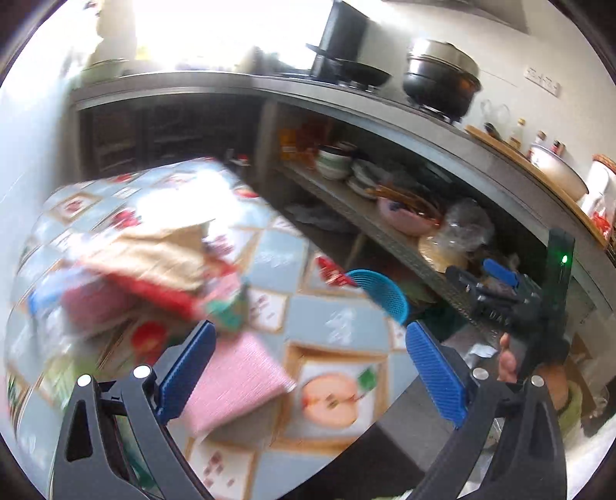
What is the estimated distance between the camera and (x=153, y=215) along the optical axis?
1.263 ft

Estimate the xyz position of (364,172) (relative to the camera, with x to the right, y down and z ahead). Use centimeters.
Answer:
(22.0, -33.6, 86.5)

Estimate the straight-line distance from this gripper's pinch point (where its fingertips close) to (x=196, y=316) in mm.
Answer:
129

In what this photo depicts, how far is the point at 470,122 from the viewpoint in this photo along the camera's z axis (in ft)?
2.154

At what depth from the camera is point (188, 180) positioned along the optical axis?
0.520 meters

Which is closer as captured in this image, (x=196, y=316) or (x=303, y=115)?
(x=196, y=316)

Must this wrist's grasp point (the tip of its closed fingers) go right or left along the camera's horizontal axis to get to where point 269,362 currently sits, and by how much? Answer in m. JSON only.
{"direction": "left", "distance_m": 0.038}

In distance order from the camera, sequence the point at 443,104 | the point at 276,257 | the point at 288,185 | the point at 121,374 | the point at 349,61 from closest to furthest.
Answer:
1. the point at 121,374
2. the point at 276,257
3. the point at 443,104
4. the point at 349,61
5. the point at 288,185

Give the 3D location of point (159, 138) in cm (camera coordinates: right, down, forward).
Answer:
(-89.5, -72.5, 107.9)

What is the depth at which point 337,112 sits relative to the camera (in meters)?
0.697

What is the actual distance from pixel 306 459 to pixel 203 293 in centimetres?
19.6

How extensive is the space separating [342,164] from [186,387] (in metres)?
1.012

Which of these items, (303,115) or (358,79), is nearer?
(358,79)

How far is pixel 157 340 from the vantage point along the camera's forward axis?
8.58 inches

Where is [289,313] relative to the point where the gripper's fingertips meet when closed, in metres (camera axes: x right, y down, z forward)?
(-0.024, 0.036, 0.169)

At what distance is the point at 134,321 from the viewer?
22.4 centimetres

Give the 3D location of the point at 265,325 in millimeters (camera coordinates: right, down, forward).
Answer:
(-52, 81, 277)

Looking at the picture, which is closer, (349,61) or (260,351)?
(260,351)

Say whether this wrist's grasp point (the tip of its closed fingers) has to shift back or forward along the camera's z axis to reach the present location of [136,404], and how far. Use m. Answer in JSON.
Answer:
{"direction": "back", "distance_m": 0.082}

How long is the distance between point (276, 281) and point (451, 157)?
0.502 m

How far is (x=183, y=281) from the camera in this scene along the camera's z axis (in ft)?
0.713

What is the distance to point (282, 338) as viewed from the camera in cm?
26.9

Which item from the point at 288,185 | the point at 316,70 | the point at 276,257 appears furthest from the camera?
the point at 288,185

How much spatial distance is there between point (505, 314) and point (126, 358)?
0.382 m

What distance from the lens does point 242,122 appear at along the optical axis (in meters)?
1.362

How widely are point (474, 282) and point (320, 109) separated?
81.1cm

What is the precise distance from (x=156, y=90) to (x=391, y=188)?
1.131m
